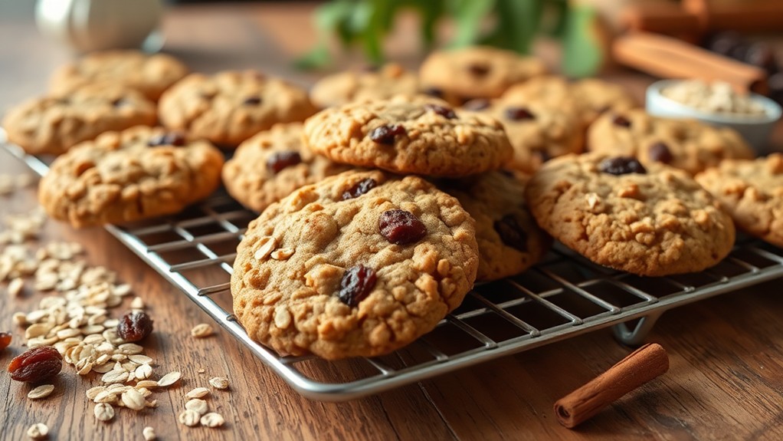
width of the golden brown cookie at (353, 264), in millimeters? I'd estimate 70 mm.
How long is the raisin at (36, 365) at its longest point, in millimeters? around 16 mm
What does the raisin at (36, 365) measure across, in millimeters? 9 mm
